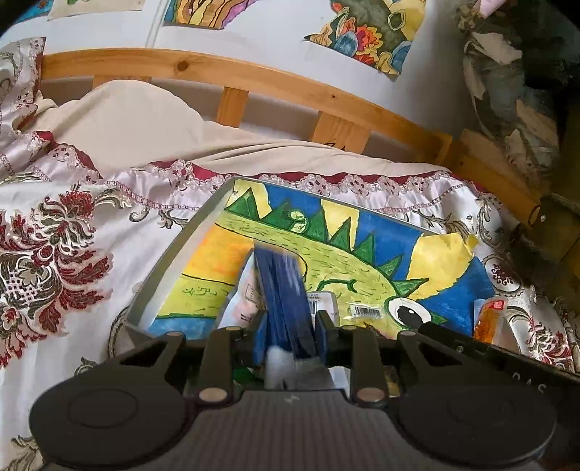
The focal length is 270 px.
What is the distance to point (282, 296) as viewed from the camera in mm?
162

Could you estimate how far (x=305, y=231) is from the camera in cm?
32.7

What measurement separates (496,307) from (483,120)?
507 millimetres

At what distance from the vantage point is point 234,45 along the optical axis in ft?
1.300

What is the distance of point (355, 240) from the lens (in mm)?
335

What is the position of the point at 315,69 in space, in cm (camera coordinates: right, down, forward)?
(4.6, -37.4, 45.8)

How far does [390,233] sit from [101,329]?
0.345 metres

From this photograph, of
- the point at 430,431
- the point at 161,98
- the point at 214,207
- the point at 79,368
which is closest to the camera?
the point at 430,431

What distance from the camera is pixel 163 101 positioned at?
335 mm

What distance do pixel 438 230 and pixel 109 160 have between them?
494mm

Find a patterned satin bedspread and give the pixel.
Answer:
(54, 253)

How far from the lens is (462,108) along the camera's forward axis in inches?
21.45

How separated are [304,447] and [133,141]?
0.395 meters

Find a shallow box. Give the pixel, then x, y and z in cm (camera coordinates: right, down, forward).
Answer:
(203,225), at (-9.4, -2.8, 27.1)

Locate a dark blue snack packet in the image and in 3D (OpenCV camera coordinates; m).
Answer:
(281,286), at (-0.007, 0.022, 0.168)

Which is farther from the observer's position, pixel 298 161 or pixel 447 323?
pixel 298 161

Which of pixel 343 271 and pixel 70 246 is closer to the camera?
pixel 70 246

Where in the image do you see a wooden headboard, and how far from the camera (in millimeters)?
(225, 73), 381 millimeters

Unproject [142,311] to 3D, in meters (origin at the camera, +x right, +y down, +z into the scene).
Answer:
(-0.108, 0.043, 0.168)

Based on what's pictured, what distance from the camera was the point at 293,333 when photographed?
14.1cm

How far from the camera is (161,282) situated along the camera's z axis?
0.198 m
